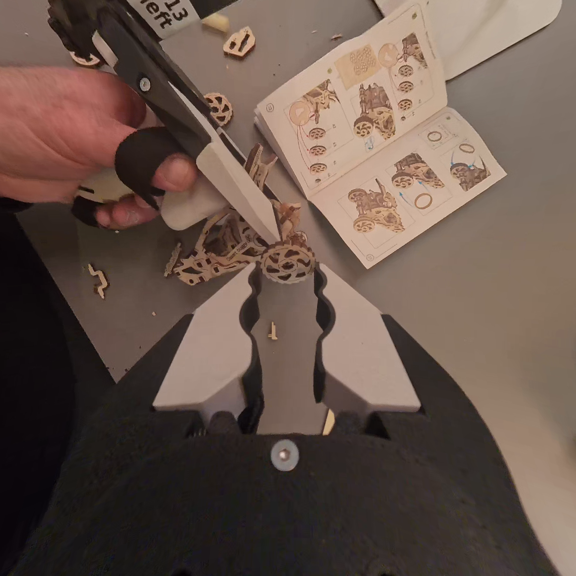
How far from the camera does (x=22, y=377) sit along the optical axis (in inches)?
7.20

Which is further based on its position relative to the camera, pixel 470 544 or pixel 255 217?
pixel 255 217

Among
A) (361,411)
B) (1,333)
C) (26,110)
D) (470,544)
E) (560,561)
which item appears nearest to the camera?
(470,544)

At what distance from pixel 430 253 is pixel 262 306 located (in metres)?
0.168

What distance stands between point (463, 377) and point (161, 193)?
293 mm

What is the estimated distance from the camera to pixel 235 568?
0.037 meters

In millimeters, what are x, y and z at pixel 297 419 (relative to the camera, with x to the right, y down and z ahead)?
(8, 121, 222)

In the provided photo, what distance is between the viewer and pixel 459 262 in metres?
0.231

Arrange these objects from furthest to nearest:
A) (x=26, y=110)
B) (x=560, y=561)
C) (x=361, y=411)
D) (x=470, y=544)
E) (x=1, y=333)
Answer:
(x=560, y=561)
(x=1, y=333)
(x=26, y=110)
(x=361, y=411)
(x=470, y=544)

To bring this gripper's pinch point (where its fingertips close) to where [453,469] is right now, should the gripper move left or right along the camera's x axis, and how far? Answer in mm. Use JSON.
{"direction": "right", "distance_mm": 34}

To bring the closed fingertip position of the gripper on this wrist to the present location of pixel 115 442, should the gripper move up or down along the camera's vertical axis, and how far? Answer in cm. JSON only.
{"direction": "down", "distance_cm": 5.0}

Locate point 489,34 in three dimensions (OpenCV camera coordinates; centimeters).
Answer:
(19.5, -24.6, 23.4)

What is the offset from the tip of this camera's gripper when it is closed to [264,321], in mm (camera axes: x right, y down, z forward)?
(-23, 46, 71)

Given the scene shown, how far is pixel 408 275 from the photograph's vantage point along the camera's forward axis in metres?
0.229

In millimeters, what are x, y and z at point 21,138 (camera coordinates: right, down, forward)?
(-137, -77, 124)

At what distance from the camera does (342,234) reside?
0.687 ft

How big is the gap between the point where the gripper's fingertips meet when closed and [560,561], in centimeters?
38.0

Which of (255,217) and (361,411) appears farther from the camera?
(255,217)

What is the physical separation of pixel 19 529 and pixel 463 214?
46.5 centimetres

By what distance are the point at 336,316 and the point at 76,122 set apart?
16.1cm

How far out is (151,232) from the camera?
22.1cm

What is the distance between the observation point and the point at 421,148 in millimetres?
223

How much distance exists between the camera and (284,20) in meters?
0.231

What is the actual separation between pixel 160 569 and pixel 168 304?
0.678ft

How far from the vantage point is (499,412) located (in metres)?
0.229

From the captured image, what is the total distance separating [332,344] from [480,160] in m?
0.253

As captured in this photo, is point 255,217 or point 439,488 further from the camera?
point 255,217
